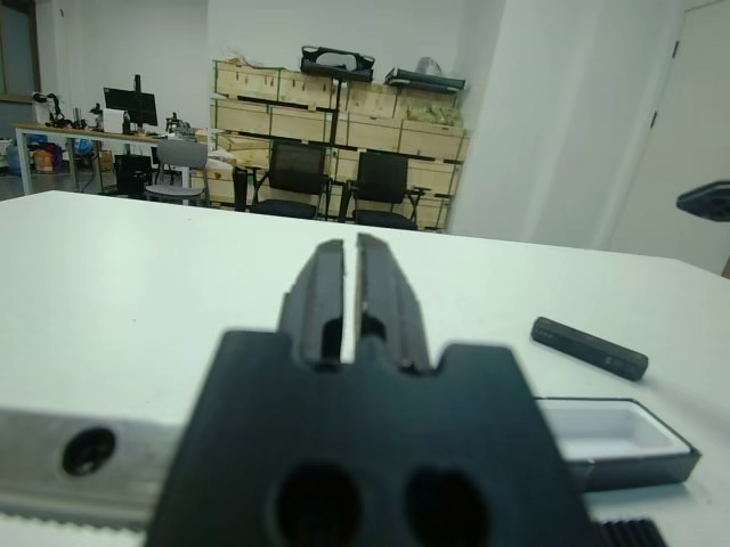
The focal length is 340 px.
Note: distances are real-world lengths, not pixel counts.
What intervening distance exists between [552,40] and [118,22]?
12.435 feet

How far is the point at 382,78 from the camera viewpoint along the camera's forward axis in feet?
9.990

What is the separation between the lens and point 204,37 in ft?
10.439

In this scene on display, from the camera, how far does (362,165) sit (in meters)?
2.543

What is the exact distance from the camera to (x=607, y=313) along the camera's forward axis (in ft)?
1.344

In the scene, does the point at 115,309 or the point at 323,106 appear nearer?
the point at 115,309

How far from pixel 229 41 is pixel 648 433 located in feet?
12.296

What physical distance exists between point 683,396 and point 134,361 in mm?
416

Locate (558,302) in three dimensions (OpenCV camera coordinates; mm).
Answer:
(269, 35, 424)

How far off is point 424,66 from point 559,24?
101.1cm

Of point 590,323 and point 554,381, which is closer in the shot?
point 554,381

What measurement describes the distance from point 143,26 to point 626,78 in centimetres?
410.7

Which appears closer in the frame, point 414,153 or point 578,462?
point 578,462

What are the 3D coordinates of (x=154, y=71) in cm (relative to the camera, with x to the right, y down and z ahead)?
(-187.1, -200.9, 328.5)

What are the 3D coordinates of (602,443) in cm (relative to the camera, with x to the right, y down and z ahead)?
(15.6, 10.2, 20.1)

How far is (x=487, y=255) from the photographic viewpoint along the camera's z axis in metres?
0.599

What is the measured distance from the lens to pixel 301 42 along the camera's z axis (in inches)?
117.67

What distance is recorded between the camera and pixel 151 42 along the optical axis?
3.202m

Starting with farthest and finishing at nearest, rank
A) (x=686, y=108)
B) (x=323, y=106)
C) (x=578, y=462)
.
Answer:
(x=323, y=106) → (x=686, y=108) → (x=578, y=462)

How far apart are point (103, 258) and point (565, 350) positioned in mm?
484

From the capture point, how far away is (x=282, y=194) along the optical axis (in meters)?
2.715

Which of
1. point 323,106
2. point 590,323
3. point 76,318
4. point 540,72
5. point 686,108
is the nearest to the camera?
point 76,318

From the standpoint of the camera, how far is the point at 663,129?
7.152 ft
